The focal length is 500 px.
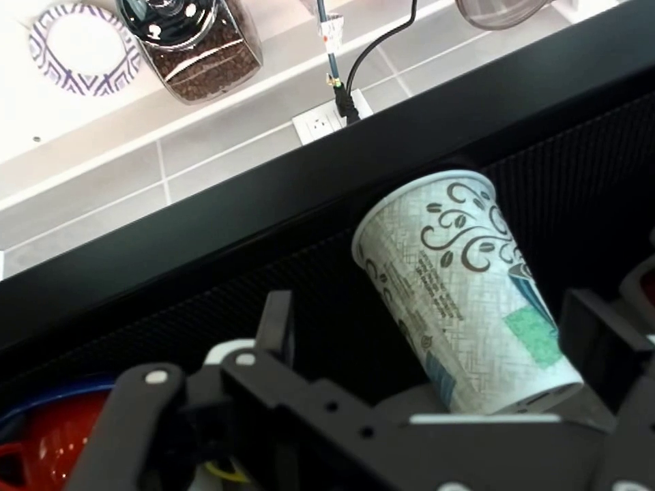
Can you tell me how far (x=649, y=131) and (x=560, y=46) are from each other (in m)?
0.075

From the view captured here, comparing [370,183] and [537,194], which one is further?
[537,194]

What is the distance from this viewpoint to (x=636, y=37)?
25.4cm

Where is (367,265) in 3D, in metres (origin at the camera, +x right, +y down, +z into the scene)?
(0.021, 0.011, 0.264)

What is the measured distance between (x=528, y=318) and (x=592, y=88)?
0.409ft

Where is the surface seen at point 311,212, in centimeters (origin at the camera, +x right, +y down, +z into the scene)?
(-0.8, -1.7, 25.8)

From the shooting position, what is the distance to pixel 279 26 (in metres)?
0.868

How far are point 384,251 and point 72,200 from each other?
71.8cm

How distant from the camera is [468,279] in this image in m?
0.220

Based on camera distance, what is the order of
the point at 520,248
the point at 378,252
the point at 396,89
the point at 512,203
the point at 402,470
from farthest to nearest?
the point at 396,89 > the point at 520,248 > the point at 512,203 > the point at 378,252 > the point at 402,470

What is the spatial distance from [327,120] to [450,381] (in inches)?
23.57

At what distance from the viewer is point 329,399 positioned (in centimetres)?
9.3

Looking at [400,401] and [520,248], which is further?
[400,401]

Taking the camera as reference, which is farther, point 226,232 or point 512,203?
point 512,203

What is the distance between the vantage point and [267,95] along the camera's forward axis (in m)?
0.820

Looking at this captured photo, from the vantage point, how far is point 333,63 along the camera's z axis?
2.285 feet

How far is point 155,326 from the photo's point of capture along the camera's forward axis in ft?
0.951

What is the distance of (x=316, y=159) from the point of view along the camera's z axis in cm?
27.2

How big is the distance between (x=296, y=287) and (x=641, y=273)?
300 millimetres

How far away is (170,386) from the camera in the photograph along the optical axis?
10.4 cm

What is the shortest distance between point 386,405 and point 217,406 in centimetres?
40.1

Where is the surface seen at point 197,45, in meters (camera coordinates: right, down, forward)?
(-0.170, -0.263, 0.662)

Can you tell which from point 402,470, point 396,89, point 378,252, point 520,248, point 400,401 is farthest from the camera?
point 396,89
